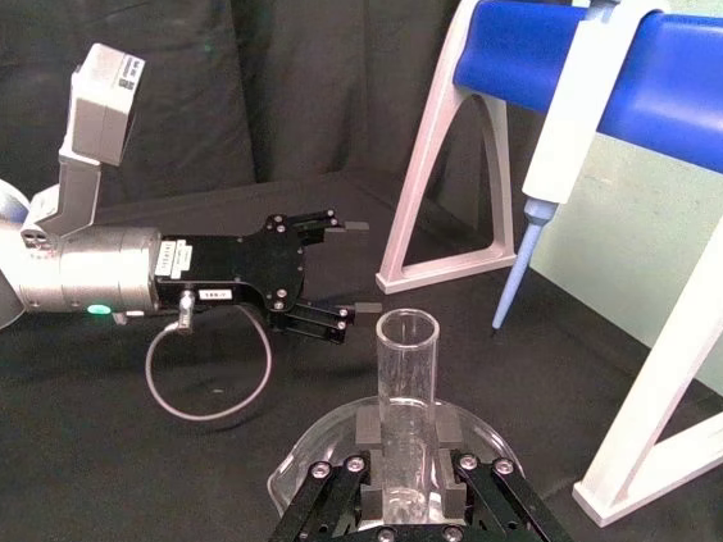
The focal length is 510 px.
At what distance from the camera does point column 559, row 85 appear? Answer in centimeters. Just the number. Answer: 29.3
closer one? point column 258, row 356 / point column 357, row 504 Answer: point column 357, row 504
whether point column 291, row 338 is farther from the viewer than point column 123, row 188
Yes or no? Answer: no
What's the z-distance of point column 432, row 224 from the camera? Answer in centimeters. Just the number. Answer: 65.0
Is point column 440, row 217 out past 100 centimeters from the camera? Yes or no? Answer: no
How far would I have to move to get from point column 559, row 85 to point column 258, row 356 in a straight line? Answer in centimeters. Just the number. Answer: 30.5
